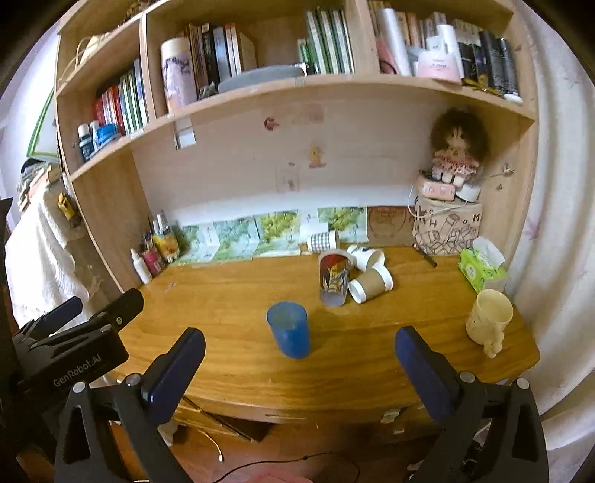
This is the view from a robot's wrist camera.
Give me the range from the camera to point (382, 152). No need to be exact. Answer: 0.58 meters.
Quick one: point (444, 314) or point (368, 245), which is farther out from the camera? Answer: Point (368, 245).
How far off is point (254, 257) from whoever took this picture? No need to be exact. Answer: 0.71 meters.
Order point (343, 106) and point (181, 157) by distance to the camera: which is closest? Answer: Point (343, 106).
What's the depth of point (140, 348) in this frame? No need to be exact. Answer: 0.44 meters.
need distance point (140, 348) to point (254, 257)
No need to be exact. Answer: 0.43 meters.
